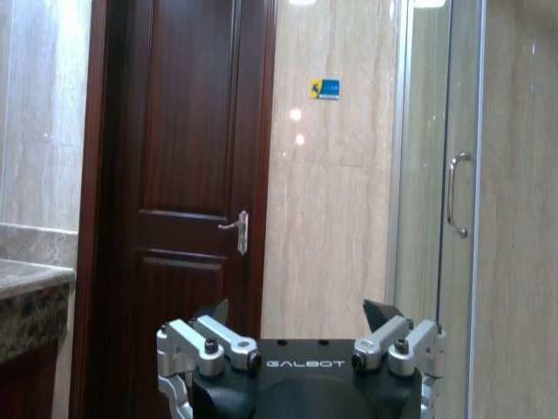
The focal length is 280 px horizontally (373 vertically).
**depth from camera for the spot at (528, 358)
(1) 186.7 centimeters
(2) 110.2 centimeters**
(2) 110.2 centimeters

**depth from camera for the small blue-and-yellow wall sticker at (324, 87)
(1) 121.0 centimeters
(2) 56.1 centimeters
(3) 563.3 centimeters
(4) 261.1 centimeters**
(1) 121.0 centimeters

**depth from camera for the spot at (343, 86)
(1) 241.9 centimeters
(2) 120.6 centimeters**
(2) 120.6 centimeters

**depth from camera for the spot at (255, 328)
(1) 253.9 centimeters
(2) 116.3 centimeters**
(2) 116.3 centimeters

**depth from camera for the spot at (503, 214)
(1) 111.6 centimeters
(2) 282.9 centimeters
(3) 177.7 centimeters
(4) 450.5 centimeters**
(1) 111.6 centimeters

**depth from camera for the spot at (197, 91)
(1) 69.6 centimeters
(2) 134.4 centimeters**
(2) 134.4 centimeters

